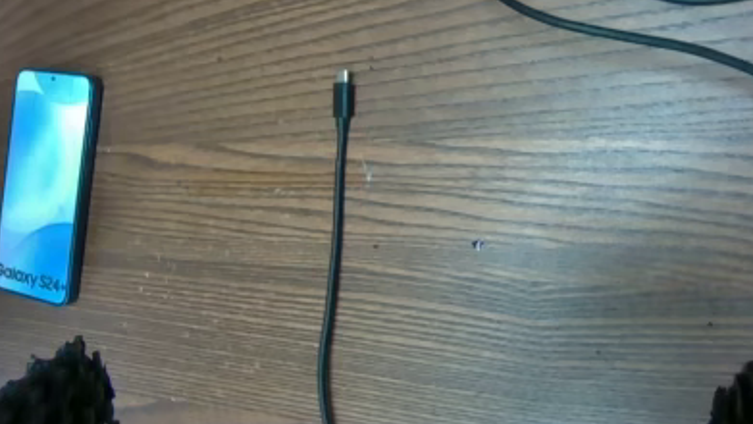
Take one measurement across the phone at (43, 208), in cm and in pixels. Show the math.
Actual span ≈ 15.6 cm
Edges: (33, 297), (60, 71)
Span in pixels = sqrt((60 - 33)^2 + (297 - 71)^2) = 228 px
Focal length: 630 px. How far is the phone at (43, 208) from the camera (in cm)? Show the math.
Depth = focal length * actual span / span in pixels = 630 * 15.6 / 228 = 43.1 cm
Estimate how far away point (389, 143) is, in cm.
34.9
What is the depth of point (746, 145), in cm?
28.9
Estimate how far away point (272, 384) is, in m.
0.370
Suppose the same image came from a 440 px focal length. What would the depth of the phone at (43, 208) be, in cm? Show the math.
Depth = focal length * actual span / span in pixels = 440 * 15.6 / 228 = 30.1 cm
